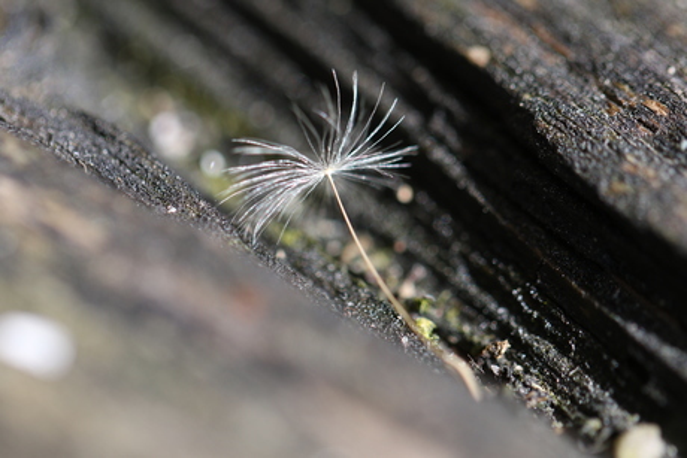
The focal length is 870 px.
Q: To grasp the dandelion seed @ (x=329, y=167), what opening width is needed, in mm?
A: 8
Q: Give an estimate of the overall length of the thin seed stalk. In mm, please.
A: 10
Q: Guess how far the thin seed stalk is from the lens. In mm, please.
A: 34
